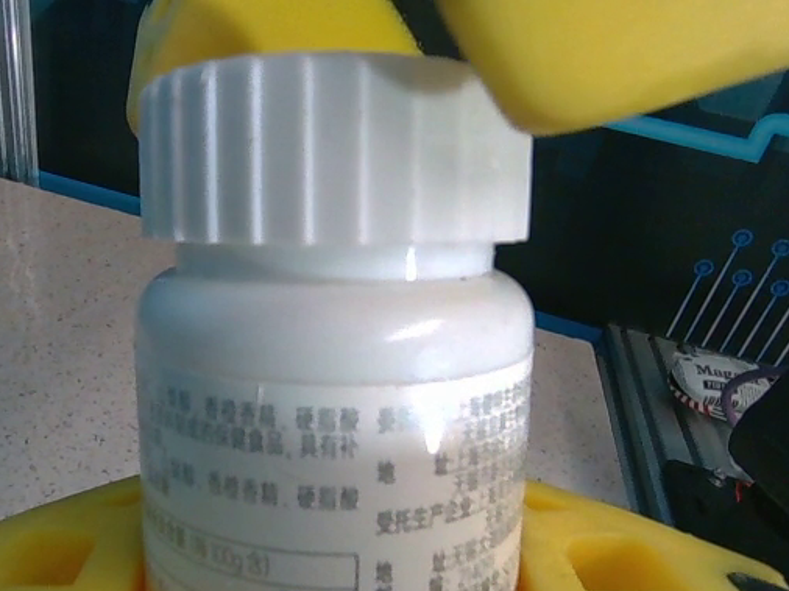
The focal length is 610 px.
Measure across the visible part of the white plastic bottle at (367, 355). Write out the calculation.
True size ≈ 3.6 cm
Edge pixels: (137, 355), (530, 355)
Size in the image = 530 - 137 = 393 px
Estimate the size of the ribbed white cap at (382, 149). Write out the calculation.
True size ≈ 3.6 cm
Edge pixels: (141, 149), (530, 149)
Size in the image = 530 - 141 = 389 px
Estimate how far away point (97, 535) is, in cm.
6.8
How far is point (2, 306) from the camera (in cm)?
50.2
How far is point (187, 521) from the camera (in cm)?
5.2
